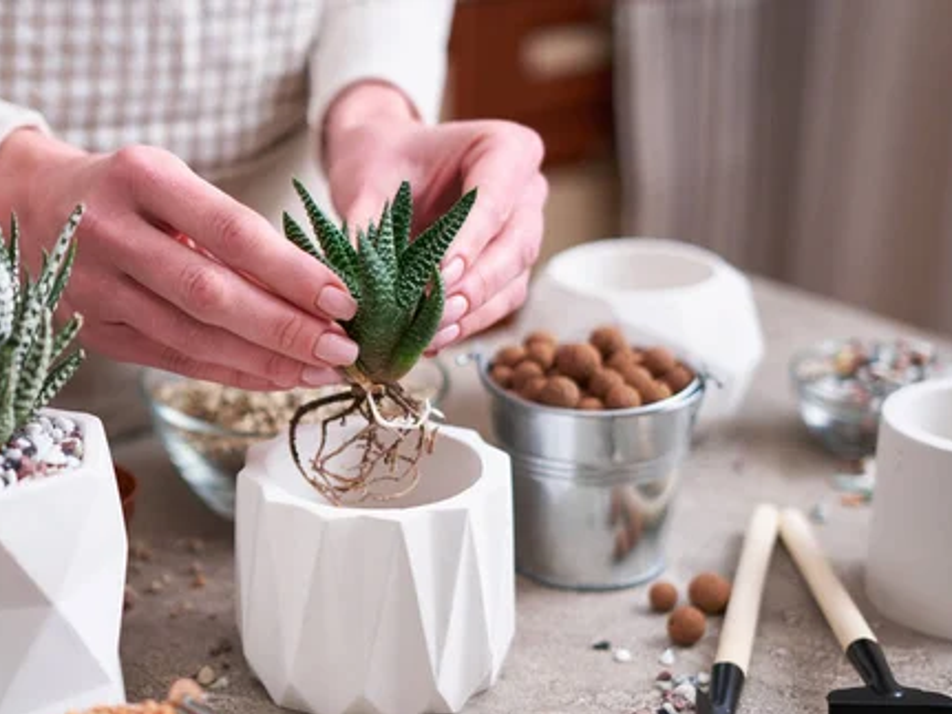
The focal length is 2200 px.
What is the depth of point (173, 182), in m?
0.816
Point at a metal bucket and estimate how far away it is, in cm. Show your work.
Position in the image: (593, 485)
Endpoints: (584, 589), (599, 412)
Size in the image = √((599 - 584)² + (589 - 412)²) = 178 px
Actual size ≈ 7.2 cm
Distance = focal length · actual size / size in the image = 2200 · 7.2 / 178 = 89.0 cm
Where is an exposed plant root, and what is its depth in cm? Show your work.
Position in the image: (369, 443)
Endpoints: (299, 471), (438, 412)
Size in the image = √((438 - 299)² + (471 - 412)²) = 151 px
Actual size ≈ 5.8 cm
Distance = focal length · actual size / size in the image = 2200 · 5.8 / 151 = 84.5 cm
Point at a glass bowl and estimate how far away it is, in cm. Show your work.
Position in the image: (237, 423)
Endpoints: (160, 441), (449, 379)
Size in the image = √((449 - 160)² + (441 - 379)²) = 296 px
Actual size ≈ 12.5 cm
Distance = focal length · actual size / size in the image = 2200 · 12.5 / 296 = 92.9 cm
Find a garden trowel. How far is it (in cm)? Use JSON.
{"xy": [732, 670], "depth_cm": 82.6}
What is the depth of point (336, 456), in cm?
85.9
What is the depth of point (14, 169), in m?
0.879
